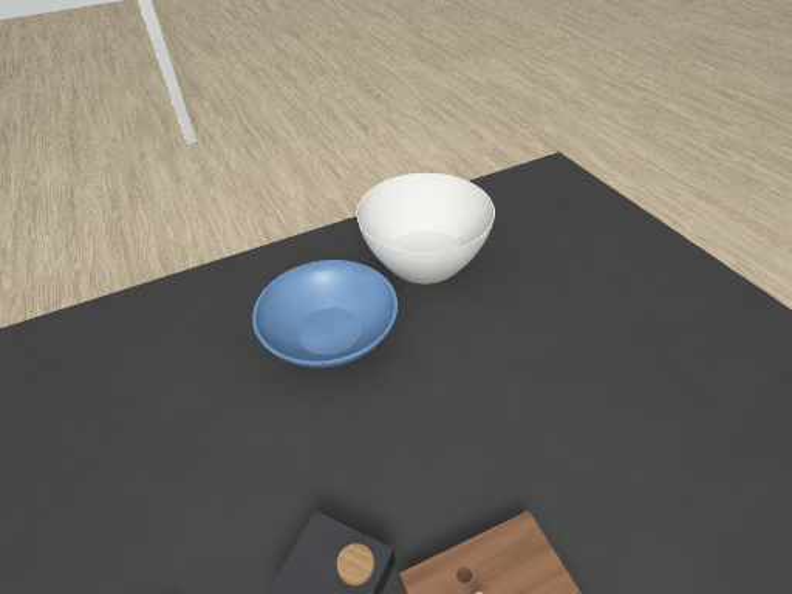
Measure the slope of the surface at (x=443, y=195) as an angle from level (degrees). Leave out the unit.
69
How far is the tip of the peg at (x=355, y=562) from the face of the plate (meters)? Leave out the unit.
0.006
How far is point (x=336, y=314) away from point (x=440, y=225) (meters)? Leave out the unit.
0.193
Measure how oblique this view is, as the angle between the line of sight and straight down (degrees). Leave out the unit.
46
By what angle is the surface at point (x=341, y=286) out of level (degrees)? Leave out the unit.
39
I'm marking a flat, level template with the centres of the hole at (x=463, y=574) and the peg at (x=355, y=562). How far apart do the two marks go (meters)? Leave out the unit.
0.078
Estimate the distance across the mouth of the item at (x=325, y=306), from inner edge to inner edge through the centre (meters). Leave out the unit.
0.144
